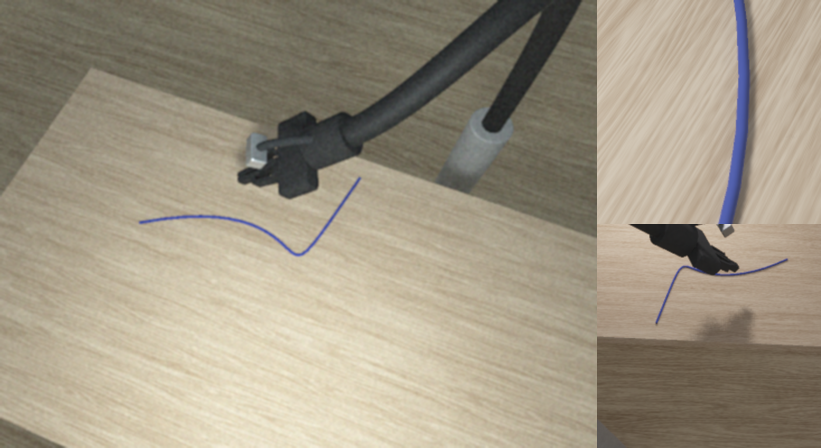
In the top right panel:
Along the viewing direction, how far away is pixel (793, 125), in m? 0.223 m.
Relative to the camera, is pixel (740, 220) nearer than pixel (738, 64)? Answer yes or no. Yes.
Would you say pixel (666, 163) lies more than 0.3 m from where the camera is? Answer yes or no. No.
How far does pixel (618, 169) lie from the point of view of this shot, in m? 0.222 m.
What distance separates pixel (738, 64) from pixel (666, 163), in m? 0.064 m.
